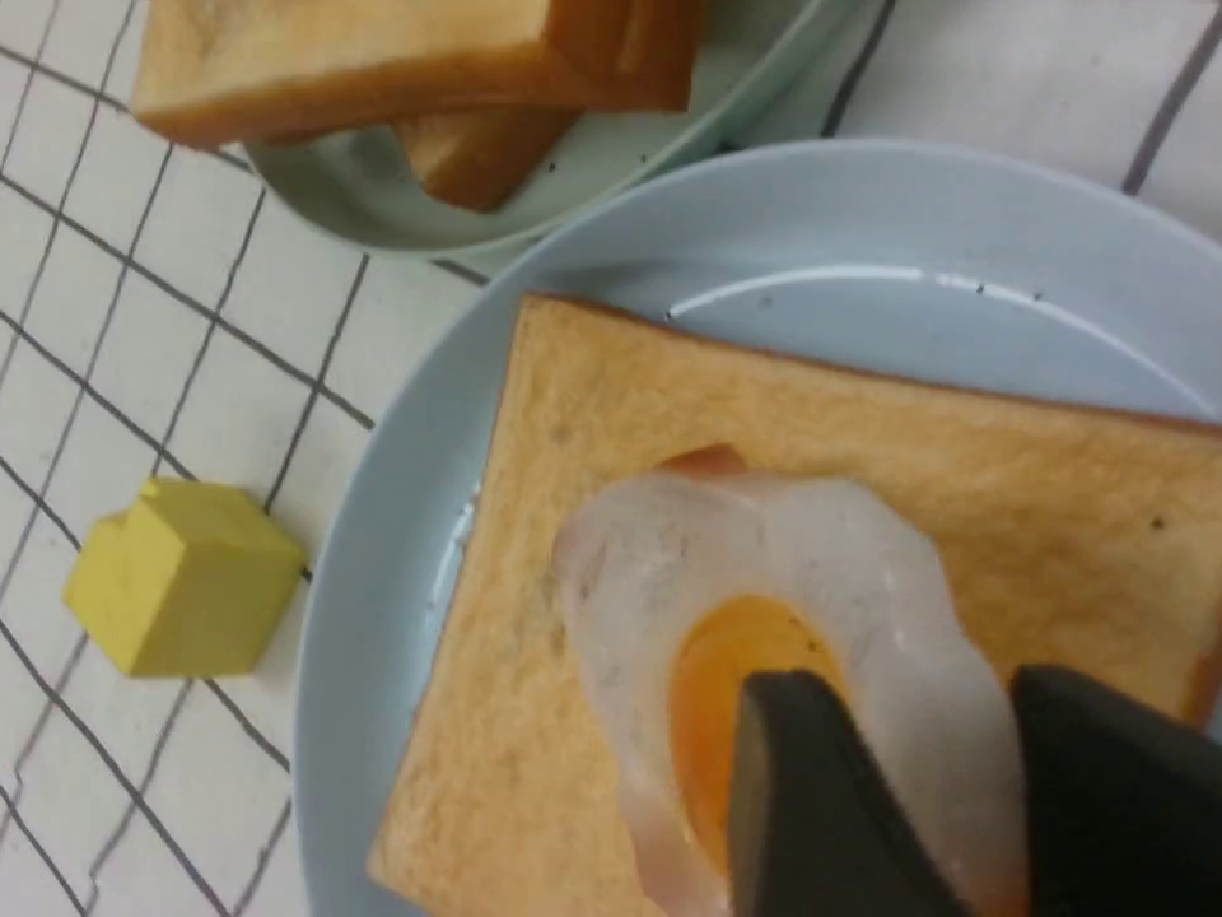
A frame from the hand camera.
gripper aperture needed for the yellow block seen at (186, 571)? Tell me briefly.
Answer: The real-world width of the yellow block seen at (186, 571) is close to 4.8 centimetres.
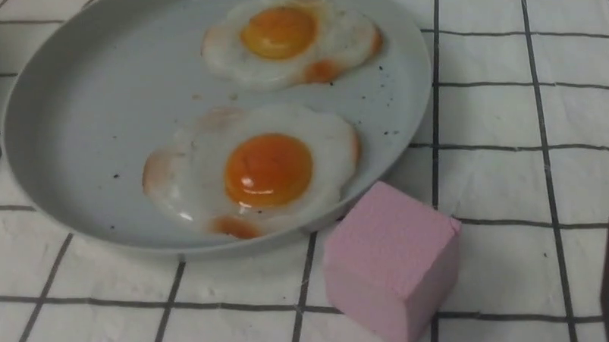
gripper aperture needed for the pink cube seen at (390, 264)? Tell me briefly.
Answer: The real-world width of the pink cube seen at (390, 264) is close to 4.6 centimetres.
